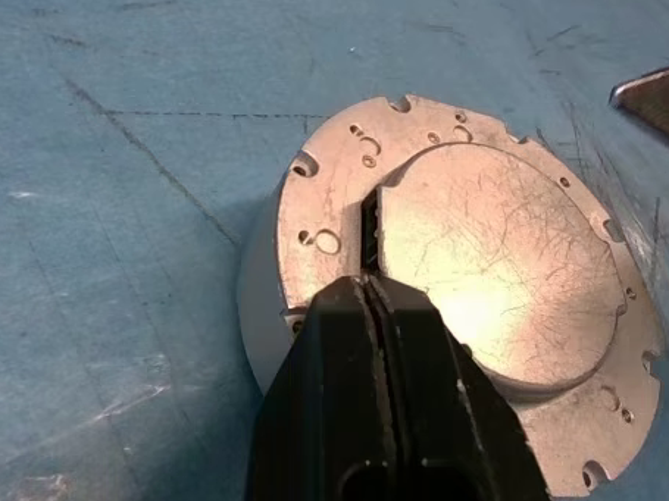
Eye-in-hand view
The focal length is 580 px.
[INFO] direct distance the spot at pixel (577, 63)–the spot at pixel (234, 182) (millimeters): 218
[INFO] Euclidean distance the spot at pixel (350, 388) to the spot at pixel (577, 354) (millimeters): 67
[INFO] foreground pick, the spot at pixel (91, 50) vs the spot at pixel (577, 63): spot at pixel (91, 50)
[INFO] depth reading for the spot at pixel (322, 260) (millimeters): 110
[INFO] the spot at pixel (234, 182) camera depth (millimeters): 155
